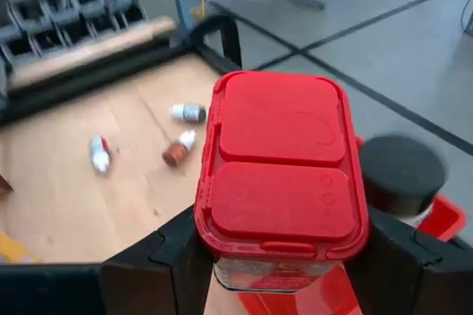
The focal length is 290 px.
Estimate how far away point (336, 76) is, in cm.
188.3
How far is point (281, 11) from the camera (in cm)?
266.3
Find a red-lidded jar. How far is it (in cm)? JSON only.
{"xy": [281, 208], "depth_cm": 7.5}
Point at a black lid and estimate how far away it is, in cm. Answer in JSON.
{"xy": [403, 172], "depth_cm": 14.9}
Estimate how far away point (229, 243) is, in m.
0.07
